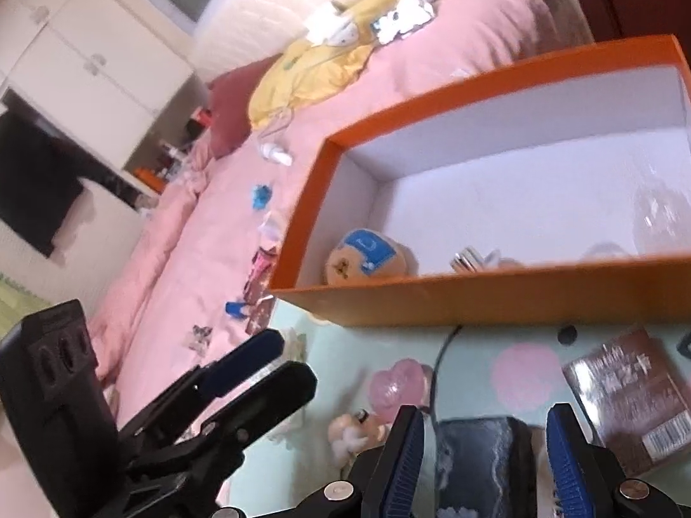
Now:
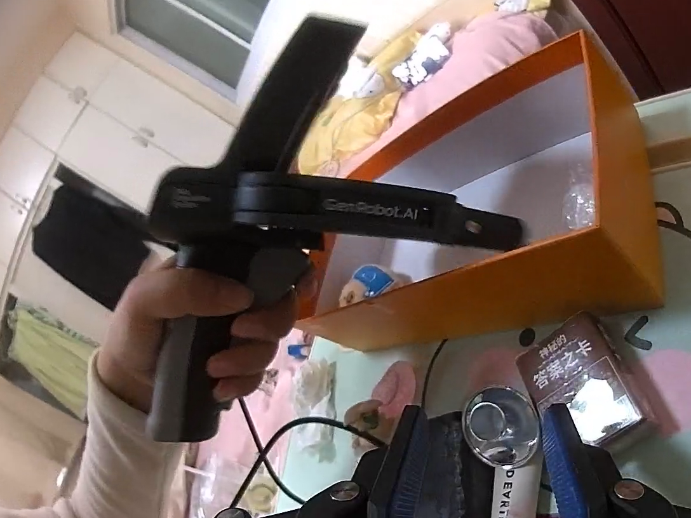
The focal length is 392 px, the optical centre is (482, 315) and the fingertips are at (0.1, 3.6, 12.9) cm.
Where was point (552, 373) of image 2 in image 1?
[608, 386]
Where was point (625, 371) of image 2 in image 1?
[682, 386]
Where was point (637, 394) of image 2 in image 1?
out of view
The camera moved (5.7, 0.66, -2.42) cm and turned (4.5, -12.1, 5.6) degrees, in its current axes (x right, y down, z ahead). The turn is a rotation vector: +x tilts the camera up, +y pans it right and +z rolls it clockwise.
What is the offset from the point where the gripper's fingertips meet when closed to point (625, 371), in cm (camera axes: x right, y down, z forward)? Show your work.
In image 1: (682, 386)
Lens distortion: too large to triangulate
Depth by eye ≈ 14.2 cm
Right of the camera ≈ 5.5 cm
Down from the camera ≈ 2.1 cm
Offset = (right, down, depth) - fingertips = (5.5, 2.1, 14.2) - (0.1, 3.6, 12.9) = (5.4, -1.5, 1.3) cm
Between the fingers? no
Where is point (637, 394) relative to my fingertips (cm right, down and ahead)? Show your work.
In image 1: out of view, so can't triangulate
Depth by eye ≈ 13.3 cm
Right of the camera ≈ 5.6 cm
Down from the camera ≈ 2.9 cm
Offset = (right, down, depth) - fingertips = (5.6, 2.9, 13.3) - (0.1, 3.6, 12.9) = (5.5, -0.7, 0.4) cm
Between the fingers? no
